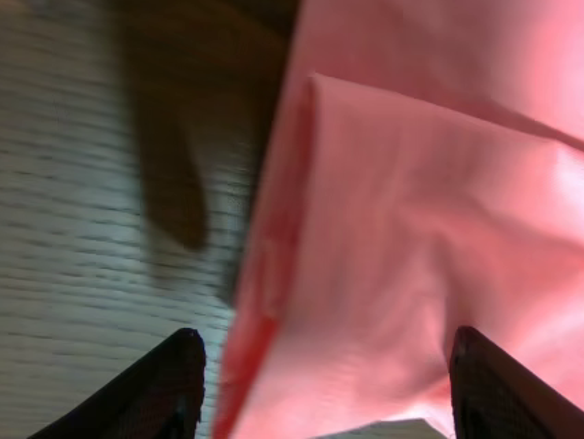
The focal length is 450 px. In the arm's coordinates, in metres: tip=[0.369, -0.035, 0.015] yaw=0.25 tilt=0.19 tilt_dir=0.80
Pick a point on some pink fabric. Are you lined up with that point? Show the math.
Pink fabric: at (509, 183)
Going straight down, the gripper lands at: (303, 300)
Offset right in the image ~ 0.055 m
Offset up in the image ~ 0.027 m
Image right, in the arm's axes = (cos(yaw), sin(yaw)) = (cos(0.25), sin(0.25)) = (0.969, 0.247)
Image up, in the arm's axes = (-sin(yaw), cos(yaw)) = (-0.247, 0.969)
Move = offset right * image right + offset up * image up = 0.055 * (0.969, 0.247) + 0.027 * (-0.247, 0.969) = (0.047, 0.040) m
Target = tip + move = (0.369, -0.035) + (0.047, 0.040) = (0.416, 0.005) m
Length of the move = sqrt(0.047**2 + 0.040**2) = 0.062 m
Lined up (within 0.02 m)? 0.062 >= 0.02, so no
